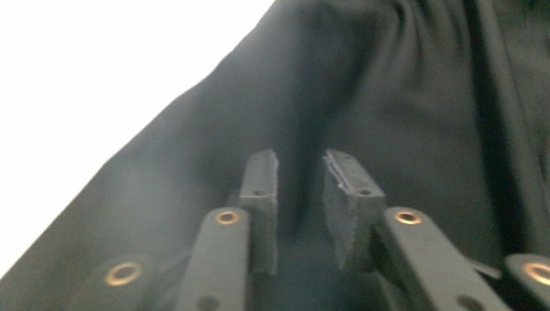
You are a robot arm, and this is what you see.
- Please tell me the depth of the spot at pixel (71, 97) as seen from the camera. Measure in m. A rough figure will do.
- Looks like 0.17 m.
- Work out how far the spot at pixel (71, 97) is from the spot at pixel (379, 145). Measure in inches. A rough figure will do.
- They're about 7 in apart.
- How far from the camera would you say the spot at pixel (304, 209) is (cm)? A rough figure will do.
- About 14 cm from the camera.
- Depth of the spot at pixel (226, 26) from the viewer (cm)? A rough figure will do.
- That's 20 cm.
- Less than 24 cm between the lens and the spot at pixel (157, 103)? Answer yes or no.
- yes
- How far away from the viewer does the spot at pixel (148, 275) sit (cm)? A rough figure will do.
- Around 5 cm.
